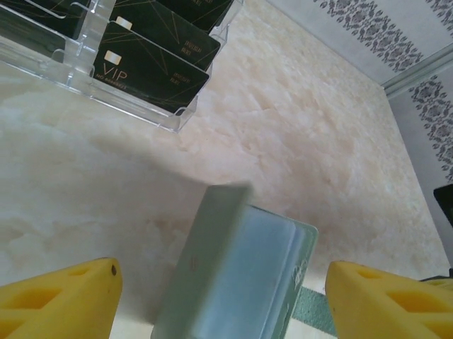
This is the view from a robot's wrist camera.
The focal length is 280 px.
Please identify which of the black VIP card at x=131, y=63 and the black credit card at x=16, y=28 is closest to the gripper fingertips.
The black VIP card
Quick one: lateral offset from the jaws to the dark card at x=66, y=21?
11.2 cm to the left
Report the horizontal and vertical correction that brings the gripper in line with the grey-green folding card holder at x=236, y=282.
0.8 cm to the right / 5.7 cm down
